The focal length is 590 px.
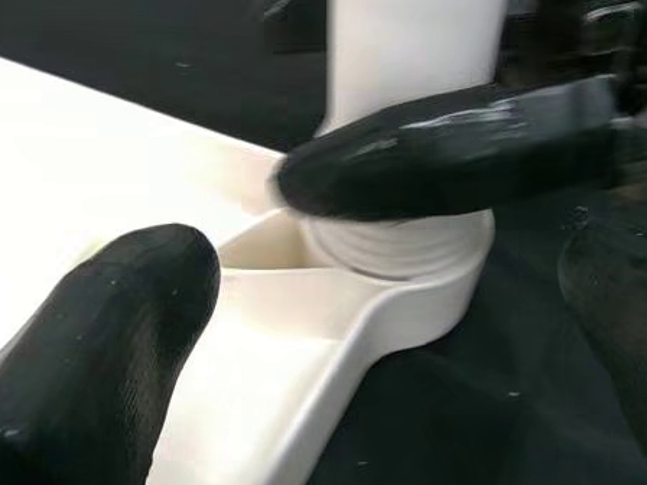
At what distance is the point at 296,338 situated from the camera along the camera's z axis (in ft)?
0.594

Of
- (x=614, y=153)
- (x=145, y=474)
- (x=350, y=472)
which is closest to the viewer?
(x=145, y=474)

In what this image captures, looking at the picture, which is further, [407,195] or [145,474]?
[407,195]

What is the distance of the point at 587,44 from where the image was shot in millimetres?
138

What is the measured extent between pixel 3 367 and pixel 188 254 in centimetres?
3.2

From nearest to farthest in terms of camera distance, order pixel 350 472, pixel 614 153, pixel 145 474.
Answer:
pixel 145 474, pixel 614 153, pixel 350 472

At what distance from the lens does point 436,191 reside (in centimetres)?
12.0

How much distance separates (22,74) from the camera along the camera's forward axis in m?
0.263

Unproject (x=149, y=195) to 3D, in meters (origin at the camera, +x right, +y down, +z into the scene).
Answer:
(-0.069, -0.019, 0.235)

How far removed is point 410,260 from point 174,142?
115 mm

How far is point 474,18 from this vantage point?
0.130 meters

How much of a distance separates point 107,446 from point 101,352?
1.0cm

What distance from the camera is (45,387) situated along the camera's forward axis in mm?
61

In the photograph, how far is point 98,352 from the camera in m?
0.066

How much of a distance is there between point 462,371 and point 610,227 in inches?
4.24

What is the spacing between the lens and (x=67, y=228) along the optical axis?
9.09 inches

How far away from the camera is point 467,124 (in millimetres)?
114

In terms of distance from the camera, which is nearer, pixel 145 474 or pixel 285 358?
pixel 145 474

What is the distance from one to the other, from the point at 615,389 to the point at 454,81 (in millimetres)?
80

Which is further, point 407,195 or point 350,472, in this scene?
point 350,472

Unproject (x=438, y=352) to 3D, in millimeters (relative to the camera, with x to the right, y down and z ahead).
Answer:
(38, 36, 195)

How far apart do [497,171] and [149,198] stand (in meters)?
0.156

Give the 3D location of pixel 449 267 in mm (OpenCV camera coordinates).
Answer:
(37, 7, 174)
